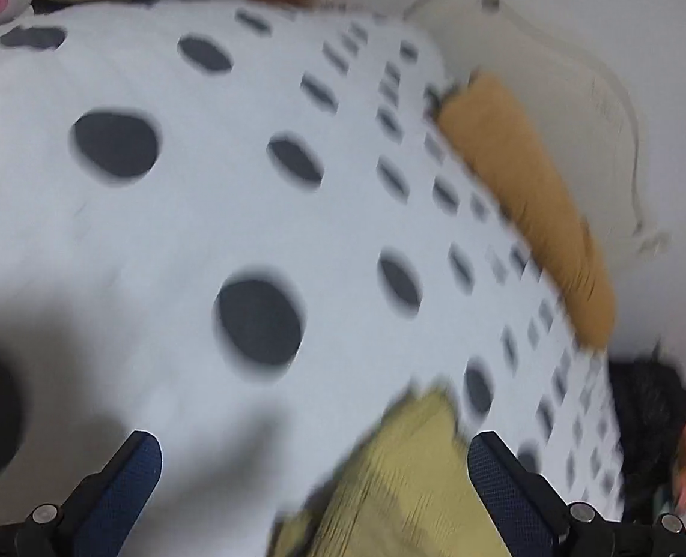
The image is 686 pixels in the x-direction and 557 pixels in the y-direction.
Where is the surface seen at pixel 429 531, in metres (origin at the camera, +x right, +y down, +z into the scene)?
(0.066, 0.179, 0.218)

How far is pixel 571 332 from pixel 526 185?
41.4 cm

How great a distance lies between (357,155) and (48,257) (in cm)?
35.0

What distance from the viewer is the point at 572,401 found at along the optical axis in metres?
0.670

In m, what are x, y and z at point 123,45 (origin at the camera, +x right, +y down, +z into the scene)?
(-0.179, -0.209, 0.231)

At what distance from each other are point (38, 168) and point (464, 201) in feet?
2.060

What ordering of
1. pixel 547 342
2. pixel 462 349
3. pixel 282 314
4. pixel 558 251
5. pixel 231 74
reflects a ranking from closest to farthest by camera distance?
pixel 282 314, pixel 231 74, pixel 462 349, pixel 547 342, pixel 558 251

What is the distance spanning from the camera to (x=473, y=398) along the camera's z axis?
0.353 m

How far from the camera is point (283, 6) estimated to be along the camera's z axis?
0.545 m

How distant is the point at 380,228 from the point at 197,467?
0.283 metres

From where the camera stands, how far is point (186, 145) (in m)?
0.235

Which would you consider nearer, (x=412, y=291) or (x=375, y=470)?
(x=375, y=470)

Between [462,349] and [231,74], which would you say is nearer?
[231,74]

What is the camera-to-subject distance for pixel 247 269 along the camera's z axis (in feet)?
0.742

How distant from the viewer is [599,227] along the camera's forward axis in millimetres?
1329

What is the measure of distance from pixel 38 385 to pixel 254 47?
41.9 cm

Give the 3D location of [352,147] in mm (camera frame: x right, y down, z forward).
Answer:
(13, -155, 422)

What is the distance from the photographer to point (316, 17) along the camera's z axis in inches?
24.95

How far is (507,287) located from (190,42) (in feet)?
1.904

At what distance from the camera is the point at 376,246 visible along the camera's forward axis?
34.9cm

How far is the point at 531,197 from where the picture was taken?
0.785 m

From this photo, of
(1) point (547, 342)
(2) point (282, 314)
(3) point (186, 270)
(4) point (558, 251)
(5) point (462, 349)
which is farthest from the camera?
(4) point (558, 251)

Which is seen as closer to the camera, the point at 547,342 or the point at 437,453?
the point at 437,453
